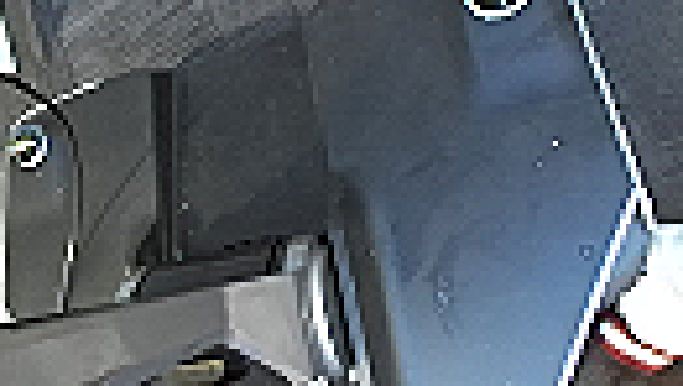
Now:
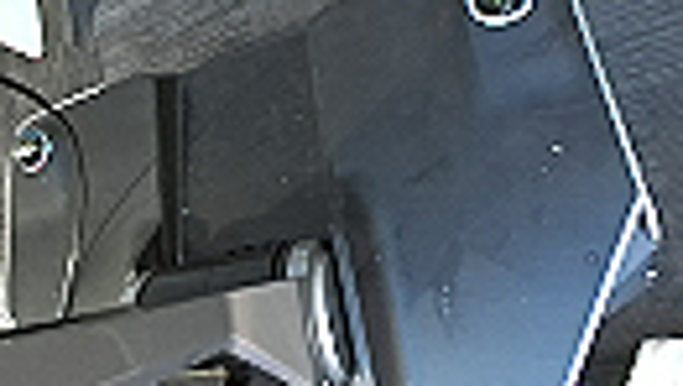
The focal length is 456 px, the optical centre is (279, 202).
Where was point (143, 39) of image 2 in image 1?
[110, 43]
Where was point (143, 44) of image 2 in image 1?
[111, 49]
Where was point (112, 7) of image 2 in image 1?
[77, 17]
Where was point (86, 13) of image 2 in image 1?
[51, 27]
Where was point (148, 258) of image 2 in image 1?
[145, 253]
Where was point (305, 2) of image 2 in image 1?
out of view
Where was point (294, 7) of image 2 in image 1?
out of view
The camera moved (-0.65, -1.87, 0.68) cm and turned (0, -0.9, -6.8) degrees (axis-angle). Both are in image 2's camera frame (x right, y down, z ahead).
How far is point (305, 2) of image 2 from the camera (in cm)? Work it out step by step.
In image 1: out of view, so can't triangulate
Estimated depth ≈ 75.1 cm
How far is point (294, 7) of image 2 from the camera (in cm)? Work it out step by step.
In image 1: out of view, so can't triangulate
Estimated depth ≈ 75.7 cm
